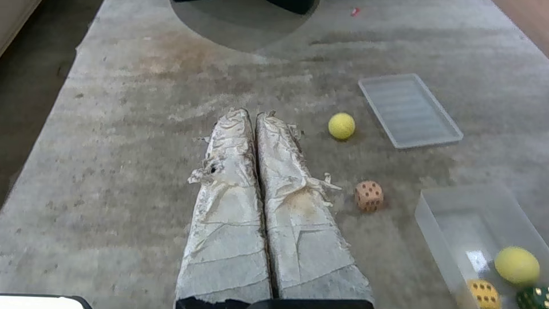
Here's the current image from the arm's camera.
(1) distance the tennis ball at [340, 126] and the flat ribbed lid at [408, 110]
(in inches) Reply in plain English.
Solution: The vector from the tennis ball at [340, 126] to the flat ribbed lid at [408, 110] has a length of 9.5 in.
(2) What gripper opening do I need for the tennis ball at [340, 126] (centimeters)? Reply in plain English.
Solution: The tennis ball at [340, 126] is roughly 6.9 cm across.
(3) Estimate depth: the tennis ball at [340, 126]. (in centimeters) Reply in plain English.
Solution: Measured from the camera, the tennis ball at [340, 126] is 92.9 cm away.
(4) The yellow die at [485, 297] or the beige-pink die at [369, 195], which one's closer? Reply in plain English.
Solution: Depth-wise, of the beige-pink die at [369, 195] and the yellow die at [485, 297], the nearer is the yellow die.
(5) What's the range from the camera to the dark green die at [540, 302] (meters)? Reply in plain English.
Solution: Measured from the camera, the dark green die at [540, 302] is 0.631 m away.
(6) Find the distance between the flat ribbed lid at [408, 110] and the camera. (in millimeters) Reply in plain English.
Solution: The flat ribbed lid at [408, 110] lies at roughly 1019 mm from the camera.
